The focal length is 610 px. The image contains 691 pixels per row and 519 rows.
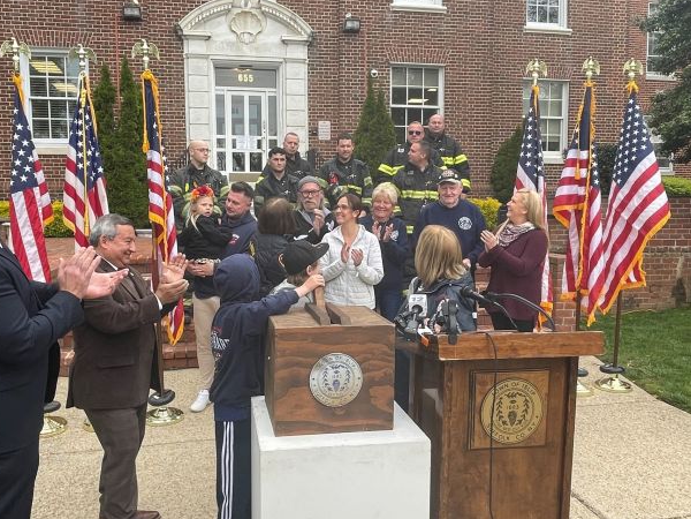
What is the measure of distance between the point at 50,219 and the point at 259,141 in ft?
26.4

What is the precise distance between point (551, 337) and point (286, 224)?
63.8 inches

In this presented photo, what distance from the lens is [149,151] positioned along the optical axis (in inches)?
216

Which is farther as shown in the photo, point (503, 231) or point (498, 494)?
point (503, 231)

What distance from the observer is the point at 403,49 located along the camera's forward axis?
13862 mm

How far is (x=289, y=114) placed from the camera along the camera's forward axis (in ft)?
43.4

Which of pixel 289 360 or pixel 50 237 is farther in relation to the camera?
pixel 50 237

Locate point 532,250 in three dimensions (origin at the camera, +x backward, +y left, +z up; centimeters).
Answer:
(-471, -142, 7)

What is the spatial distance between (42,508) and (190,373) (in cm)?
264

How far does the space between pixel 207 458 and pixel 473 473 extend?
2.29 m

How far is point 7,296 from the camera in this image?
2.14 metres

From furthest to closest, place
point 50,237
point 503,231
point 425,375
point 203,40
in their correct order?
point 203,40 → point 50,237 → point 503,231 → point 425,375

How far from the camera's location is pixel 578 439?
4767mm

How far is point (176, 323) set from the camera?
596 cm

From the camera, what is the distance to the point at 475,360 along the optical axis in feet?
8.83

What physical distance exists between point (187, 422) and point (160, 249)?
156 centimetres

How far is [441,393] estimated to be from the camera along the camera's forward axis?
8.99 ft

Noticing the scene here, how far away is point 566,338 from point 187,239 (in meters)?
3.47

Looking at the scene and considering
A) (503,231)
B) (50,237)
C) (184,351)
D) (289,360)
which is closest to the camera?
(289,360)

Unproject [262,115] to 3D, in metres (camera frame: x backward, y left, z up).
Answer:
(-13.46, 1.86, 3.18)

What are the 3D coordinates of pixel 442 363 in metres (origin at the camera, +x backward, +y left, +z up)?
(-2.74, -0.43, -0.46)

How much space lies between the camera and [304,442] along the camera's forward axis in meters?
2.50

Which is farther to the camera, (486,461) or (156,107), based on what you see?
(156,107)
